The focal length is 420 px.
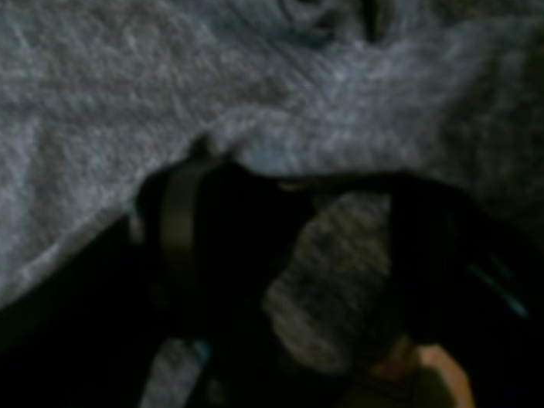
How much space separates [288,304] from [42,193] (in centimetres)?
9.2

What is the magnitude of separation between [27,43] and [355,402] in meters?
0.160

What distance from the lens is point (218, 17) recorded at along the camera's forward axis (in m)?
0.133

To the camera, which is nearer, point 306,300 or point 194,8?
point 306,300

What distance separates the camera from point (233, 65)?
129 millimetres

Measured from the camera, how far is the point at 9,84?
157 mm

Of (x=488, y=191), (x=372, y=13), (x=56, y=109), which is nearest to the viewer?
(x=488, y=191)

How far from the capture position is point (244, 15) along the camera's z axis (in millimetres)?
129

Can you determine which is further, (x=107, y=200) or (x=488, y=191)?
(x=107, y=200)

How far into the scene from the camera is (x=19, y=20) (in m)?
0.163

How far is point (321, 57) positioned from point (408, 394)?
3.65 inches

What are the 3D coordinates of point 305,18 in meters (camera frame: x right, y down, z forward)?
(0.010, -0.052, 0.121)

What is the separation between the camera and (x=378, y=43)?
0.114 metres

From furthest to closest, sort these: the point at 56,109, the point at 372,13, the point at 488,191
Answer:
the point at 56,109 → the point at 372,13 → the point at 488,191

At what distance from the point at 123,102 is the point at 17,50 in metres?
0.053

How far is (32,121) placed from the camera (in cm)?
15.0

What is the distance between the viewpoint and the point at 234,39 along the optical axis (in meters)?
0.130

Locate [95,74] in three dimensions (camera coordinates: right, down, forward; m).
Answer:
(-0.057, -0.042, 0.145)

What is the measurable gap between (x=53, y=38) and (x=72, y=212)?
0.208 feet

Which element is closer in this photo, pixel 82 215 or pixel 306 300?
pixel 306 300

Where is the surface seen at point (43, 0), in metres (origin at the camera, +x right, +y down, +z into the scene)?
(-0.081, -0.073, 0.161)

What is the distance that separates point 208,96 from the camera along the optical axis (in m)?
0.130
